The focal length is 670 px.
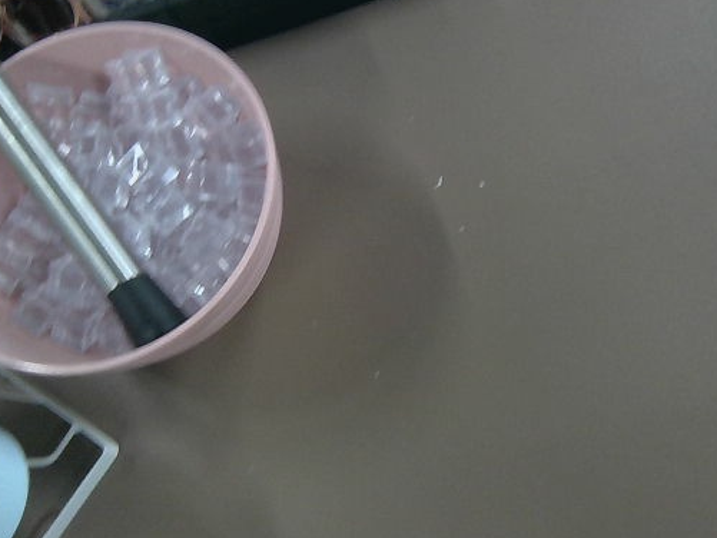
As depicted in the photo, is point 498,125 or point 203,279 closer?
point 203,279

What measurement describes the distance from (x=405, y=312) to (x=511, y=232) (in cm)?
8.0

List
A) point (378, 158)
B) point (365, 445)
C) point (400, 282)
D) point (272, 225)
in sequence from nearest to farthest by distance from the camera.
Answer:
1. point (272, 225)
2. point (365, 445)
3. point (400, 282)
4. point (378, 158)

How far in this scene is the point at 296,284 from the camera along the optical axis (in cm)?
41.1

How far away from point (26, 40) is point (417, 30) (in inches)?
12.82

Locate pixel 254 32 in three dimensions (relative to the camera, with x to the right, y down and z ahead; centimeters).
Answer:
(-7.2, -16.3, 46.7)

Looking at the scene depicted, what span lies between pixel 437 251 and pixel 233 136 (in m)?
0.135

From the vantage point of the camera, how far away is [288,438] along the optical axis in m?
0.383

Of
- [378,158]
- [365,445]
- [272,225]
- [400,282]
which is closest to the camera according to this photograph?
[272,225]

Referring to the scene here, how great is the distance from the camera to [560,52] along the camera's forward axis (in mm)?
427

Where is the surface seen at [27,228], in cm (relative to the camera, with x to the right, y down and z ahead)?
(-18.7, -2.3, 38.7)

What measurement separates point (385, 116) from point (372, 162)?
3.3cm

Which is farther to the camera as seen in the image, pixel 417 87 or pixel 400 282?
pixel 417 87

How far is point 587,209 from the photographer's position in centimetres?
39.2

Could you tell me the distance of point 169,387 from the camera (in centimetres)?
40.5

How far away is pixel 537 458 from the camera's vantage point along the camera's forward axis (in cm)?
35.6

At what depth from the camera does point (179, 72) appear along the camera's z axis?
378 millimetres

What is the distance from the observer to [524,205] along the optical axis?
40.0 cm

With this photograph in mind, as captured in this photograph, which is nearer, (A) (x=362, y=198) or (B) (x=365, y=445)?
(B) (x=365, y=445)

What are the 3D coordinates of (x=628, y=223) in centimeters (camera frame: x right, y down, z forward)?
(15.9, -2.7, 38.5)

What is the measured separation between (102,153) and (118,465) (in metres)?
0.181

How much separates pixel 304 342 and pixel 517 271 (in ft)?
0.438

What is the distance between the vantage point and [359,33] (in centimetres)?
45.7
